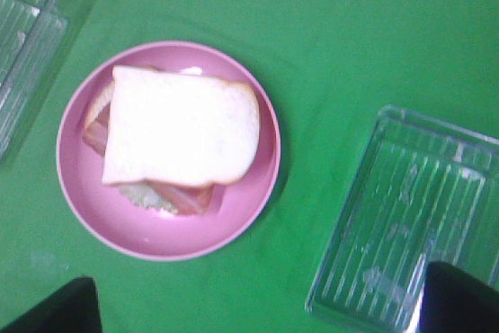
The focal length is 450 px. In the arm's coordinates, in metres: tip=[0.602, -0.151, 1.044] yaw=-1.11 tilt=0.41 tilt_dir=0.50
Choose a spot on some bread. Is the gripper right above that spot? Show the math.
Bread: at (184, 130)
Where the gripper would land: (250, 232)
Gap right in the image ≈ -0.057 m
Gap up in the image ≈ 0.090 m
Image right, in the arm's axes = (cos(yaw), sin(yaw)) = (cos(-1.11), sin(-1.11)) = (0.445, -0.896)
Image up, in the arm's axes = (-sin(yaw), cos(yaw)) = (0.896, 0.445)
Move = gap right · image right + gap up · image up = -0.057 · (0.445, -0.896) + 0.090 · (0.896, 0.445) = (0.055, 0.091) m
Target = tip + move = (0.602, -0.151) + (0.055, 0.091) = (0.657, -0.060) m
Distance to move = √(0.055² + 0.091²) = 0.106 m
Lined up (within 0.02 m)? 0.106 ≥ 0.02, so no
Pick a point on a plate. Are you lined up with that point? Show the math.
Plate: at (142, 233)
Where the gripper would land: (250, 232)
Gap right in the image ≈ -0.101 m
Gap up in the image ≈ -0.001 m
Image right, in the arm's axes = (cos(yaw), sin(yaw)) = (cos(-1.11), sin(-1.11)) = (0.445, -0.896)
Image up, in the arm's axes = (-sin(yaw), cos(yaw)) = (0.896, 0.445)
Move = gap right · image right + gap up · image up = -0.101 · (0.445, -0.896) + (-0.001) · (0.896, 0.445) = (-0.046, 0.090) m
Target = tip + move = (0.602, -0.151) + (-0.046, 0.090) = (0.556, -0.061) m
Distance to move = √((-0.046)² + 0.090²) = 0.101 m
Lined up (within 0.02 m)? 0.101 ≥ 0.02, so no
